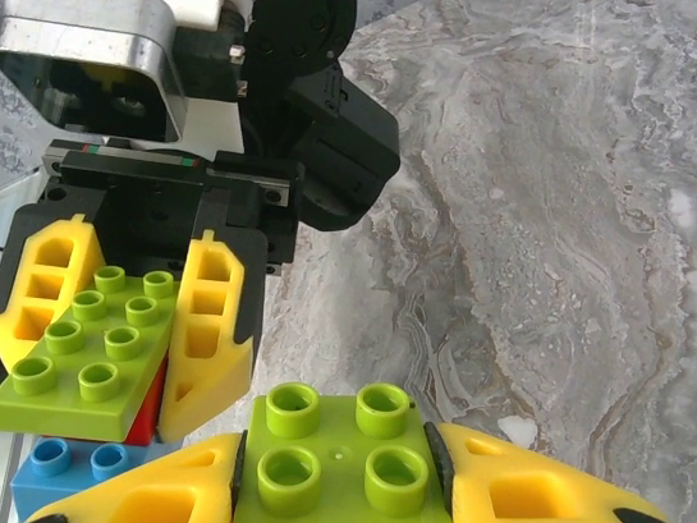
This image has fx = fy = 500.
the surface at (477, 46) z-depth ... 51.0 cm
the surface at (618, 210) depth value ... 33.0 cm
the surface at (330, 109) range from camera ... 24.0 cm
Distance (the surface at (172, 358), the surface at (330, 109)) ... 14.3 cm
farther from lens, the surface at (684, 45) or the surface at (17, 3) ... the surface at (684, 45)
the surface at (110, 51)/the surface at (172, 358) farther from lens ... the surface at (172, 358)
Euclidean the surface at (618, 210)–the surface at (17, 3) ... 33.4 cm
